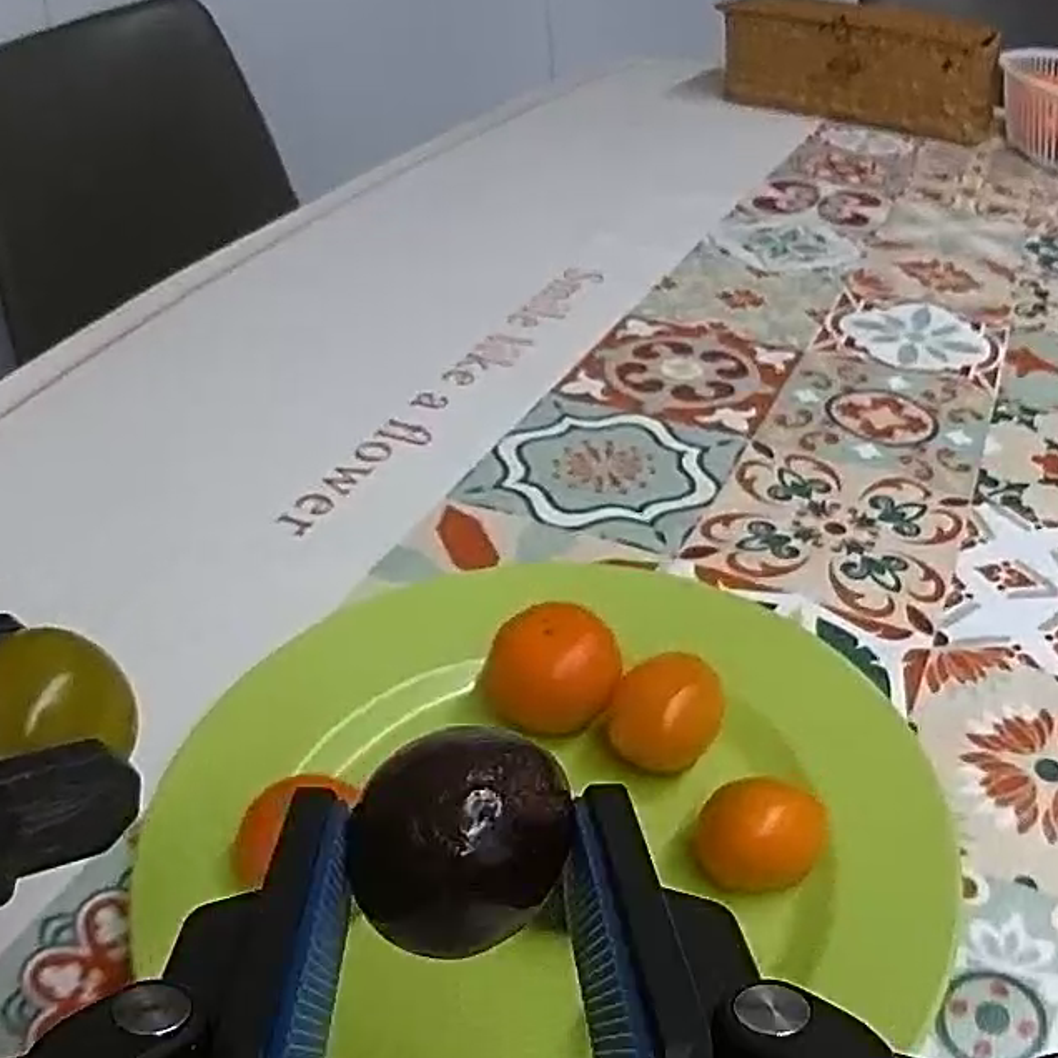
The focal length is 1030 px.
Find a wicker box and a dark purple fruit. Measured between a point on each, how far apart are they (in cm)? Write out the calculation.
Wicker box: pixel (909, 72), depth ≈ 77.5 cm
Dark purple fruit: pixel (464, 815), depth ≈ 10.8 cm
Offset across the image ≈ 59.2 cm
Depth offset = 77.5 - 10.8 = 66.7 cm
Straight-line distance = √(offset across the image² + depth offset²) = √(59.2² + 66.7²) = 89.2 cm
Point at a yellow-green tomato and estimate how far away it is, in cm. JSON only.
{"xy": [40, 687], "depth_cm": 14.0}
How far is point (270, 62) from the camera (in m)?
1.268
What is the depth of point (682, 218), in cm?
64.7
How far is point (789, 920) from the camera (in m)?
0.244
